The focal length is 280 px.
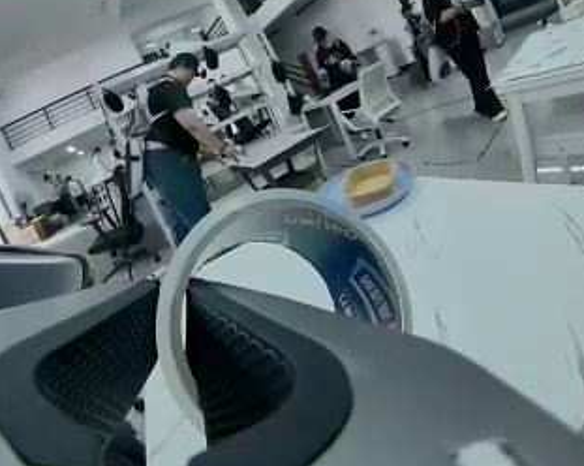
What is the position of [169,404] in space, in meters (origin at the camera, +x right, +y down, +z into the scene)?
(-0.150, 0.256, 0.378)

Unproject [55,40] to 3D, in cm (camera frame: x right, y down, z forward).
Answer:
(-250.0, -205.0, 186.1)

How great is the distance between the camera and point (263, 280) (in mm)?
603

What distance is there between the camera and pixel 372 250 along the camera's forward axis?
0.470 feet

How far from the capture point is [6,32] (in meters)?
1.300

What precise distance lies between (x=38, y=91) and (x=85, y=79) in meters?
0.924

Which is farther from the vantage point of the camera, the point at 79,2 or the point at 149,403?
the point at 79,2

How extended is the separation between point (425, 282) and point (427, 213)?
18.5 centimetres

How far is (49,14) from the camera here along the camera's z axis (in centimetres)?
149.7

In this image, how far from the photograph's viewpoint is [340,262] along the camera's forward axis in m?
0.147

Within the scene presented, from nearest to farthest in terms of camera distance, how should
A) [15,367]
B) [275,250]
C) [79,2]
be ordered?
[15,367], [275,250], [79,2]

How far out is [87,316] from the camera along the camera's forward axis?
69 mm

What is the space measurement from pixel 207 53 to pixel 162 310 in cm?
290.6

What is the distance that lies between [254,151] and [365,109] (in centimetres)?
113.5

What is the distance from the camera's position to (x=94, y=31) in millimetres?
2076

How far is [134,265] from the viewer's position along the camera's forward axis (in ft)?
9.143

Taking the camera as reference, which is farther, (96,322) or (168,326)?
(168,326)

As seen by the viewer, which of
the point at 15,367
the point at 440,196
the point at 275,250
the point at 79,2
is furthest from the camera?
the point at 79,2

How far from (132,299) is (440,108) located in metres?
4.048

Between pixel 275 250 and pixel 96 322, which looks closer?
pixel 96 322

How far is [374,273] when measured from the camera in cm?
14.6

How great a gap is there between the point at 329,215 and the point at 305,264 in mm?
476

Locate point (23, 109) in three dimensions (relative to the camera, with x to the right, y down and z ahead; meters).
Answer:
(-4.514, -1.894, 3.054)
